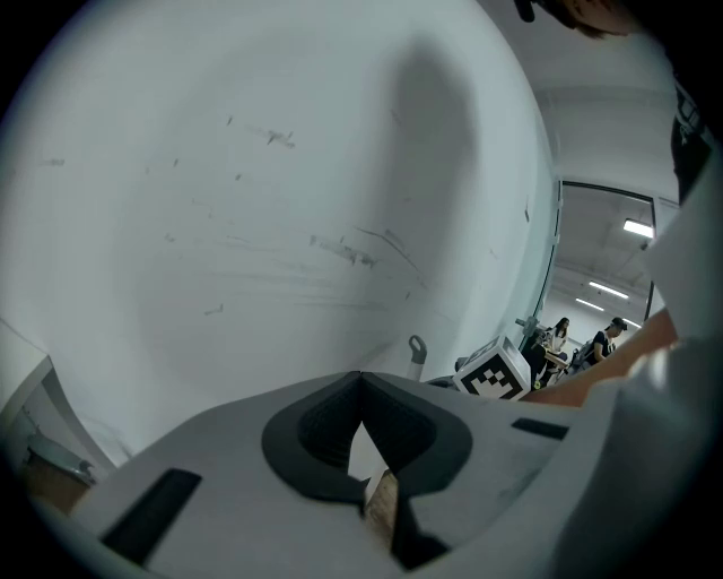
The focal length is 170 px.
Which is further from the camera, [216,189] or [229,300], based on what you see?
[229,300]

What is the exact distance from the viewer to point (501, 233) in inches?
15.03

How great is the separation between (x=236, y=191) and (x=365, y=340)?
23.5 centimetres

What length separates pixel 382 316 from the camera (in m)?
0.245

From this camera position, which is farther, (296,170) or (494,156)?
(494,156)

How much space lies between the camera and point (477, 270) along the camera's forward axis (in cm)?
35.8

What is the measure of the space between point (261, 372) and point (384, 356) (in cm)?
19.0

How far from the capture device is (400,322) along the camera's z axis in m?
0.270

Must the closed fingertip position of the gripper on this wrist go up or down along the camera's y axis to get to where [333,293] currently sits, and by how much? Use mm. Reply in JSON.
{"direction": "up", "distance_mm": 49}

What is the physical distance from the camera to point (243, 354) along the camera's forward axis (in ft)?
0.531

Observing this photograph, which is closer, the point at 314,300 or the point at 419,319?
the point at 314,300

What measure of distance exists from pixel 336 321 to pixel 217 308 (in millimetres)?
132

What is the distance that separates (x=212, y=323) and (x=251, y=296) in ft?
0.167

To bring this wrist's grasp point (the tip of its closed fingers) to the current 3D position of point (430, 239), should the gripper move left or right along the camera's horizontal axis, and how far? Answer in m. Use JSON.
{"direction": "right", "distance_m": 0.098}

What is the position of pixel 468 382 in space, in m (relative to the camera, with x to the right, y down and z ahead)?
(0.117, 0.104, 0.158)

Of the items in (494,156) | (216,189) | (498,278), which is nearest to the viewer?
(216,189)

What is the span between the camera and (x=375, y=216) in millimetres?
190

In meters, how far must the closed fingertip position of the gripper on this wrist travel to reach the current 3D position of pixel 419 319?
0.207

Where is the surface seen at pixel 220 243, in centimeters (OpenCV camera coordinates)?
(-12.6, -4.1, 12.4)

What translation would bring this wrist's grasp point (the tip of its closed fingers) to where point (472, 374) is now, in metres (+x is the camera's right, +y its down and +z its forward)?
(0.113, 0.041, 0.047)

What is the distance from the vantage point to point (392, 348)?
0.282m

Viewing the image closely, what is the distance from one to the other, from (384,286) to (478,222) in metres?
0.265

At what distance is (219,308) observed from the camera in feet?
0.453

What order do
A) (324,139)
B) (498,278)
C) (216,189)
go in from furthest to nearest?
(498,278), (324,139), (216,189)

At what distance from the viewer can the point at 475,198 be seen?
277 mm

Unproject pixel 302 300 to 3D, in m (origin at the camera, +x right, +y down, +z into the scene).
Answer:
(-0.066, 0.012, 0.179)

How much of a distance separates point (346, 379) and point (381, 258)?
15.3 cm
